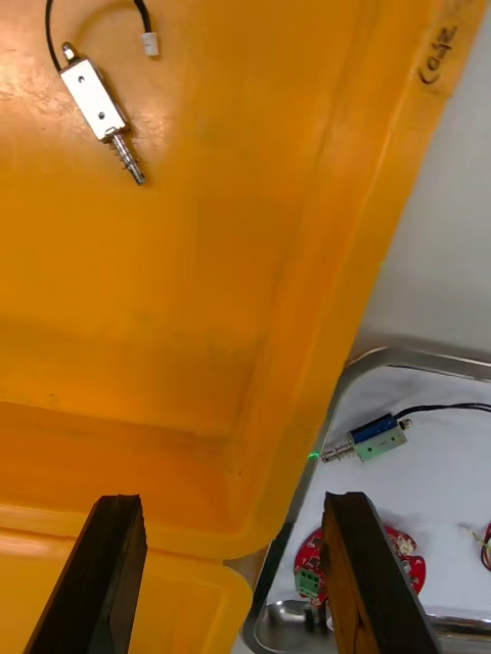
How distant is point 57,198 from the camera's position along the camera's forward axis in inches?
7.58

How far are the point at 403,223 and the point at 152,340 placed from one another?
0.483 feet

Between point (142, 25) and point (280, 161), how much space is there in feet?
0.270

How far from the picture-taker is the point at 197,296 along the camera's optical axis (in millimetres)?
214

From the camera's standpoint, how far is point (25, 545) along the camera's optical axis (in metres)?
0.180

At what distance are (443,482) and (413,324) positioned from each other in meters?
0.122

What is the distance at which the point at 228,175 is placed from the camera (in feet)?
0.633

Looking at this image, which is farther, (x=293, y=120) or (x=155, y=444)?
(x=155, y=444)

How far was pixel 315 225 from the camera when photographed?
0.605 ft

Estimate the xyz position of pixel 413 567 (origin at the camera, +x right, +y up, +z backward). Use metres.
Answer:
(0.125, -0.176, -0.279)

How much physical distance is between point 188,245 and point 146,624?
0.973 feet

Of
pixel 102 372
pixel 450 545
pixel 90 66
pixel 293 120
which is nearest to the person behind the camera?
pixel 90 66

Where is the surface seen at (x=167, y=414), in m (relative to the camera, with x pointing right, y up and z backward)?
(-0.040, -0.058, -0.238)

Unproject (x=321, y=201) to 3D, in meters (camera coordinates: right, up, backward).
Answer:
(0.039, 0.052, -0.182)

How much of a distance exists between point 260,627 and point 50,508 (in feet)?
0.666

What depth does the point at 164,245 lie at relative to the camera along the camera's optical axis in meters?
0.203

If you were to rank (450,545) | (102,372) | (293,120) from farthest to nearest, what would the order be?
(450,545)
(102,372)
(293,120)

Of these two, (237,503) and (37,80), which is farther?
(237,503)

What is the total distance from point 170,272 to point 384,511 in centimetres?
21.9

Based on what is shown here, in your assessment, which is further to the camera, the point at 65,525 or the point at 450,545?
the point at 450,545

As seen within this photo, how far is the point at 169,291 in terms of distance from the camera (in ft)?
0.696

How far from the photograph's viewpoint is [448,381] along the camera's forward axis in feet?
0.792

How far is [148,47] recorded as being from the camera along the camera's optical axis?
0.168m
